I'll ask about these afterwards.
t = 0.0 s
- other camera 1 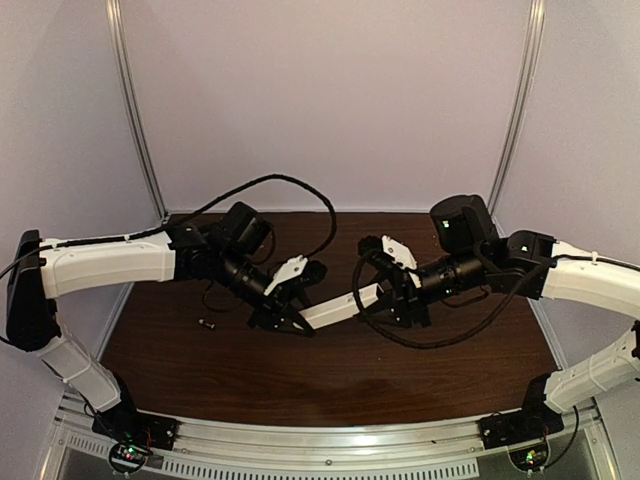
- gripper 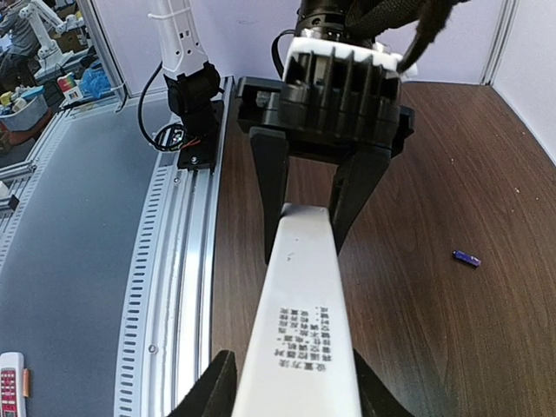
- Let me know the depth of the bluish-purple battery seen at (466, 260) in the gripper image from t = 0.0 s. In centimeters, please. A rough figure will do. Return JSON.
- {"value_cm": 35}
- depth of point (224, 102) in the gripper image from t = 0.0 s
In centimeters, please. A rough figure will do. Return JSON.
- {"value_cm": 61}
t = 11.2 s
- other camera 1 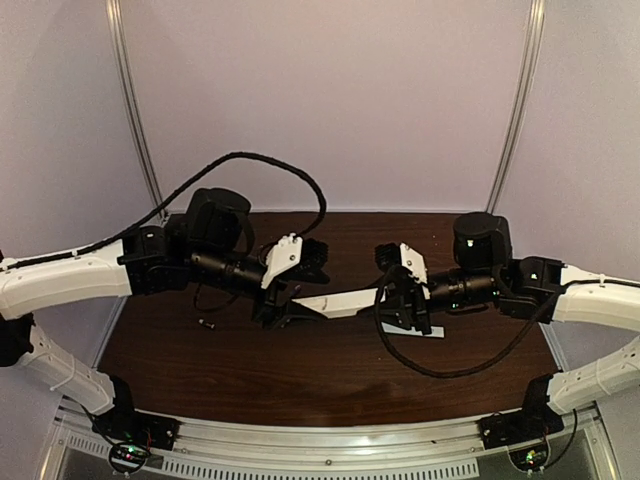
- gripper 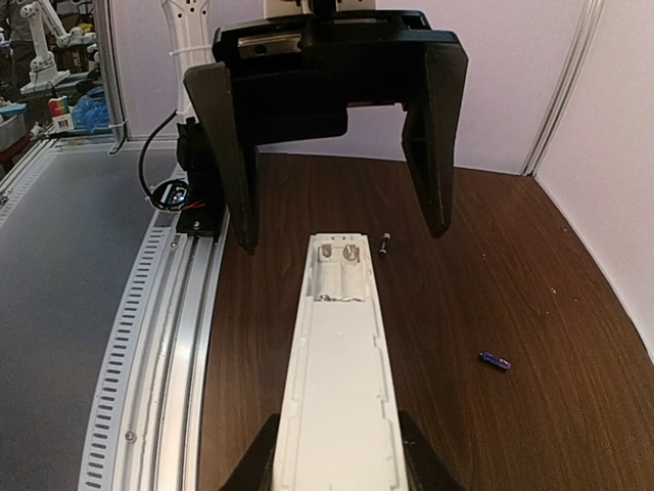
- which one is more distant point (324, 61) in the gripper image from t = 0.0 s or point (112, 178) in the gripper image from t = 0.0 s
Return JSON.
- {"value": "point (112, 178) in the gripper image from t = 0.0 s"}
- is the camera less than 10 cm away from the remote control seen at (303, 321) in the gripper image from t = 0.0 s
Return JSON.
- {"value": true}
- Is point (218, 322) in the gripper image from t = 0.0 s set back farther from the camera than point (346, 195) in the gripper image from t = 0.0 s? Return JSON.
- {"value": true}
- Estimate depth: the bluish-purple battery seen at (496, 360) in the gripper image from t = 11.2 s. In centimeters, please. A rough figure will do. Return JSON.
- {"value_cm": 39}
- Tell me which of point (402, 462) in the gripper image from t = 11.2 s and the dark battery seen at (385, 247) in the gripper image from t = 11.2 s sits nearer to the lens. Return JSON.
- {"value": "point (402, 462) in the gripper image from t = 11.2 s"}
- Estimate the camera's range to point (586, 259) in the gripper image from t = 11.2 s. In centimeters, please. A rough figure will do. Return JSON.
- {"value_cm": 57}
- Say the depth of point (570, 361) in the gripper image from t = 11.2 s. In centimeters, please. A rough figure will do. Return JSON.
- {"value_cm": 40}
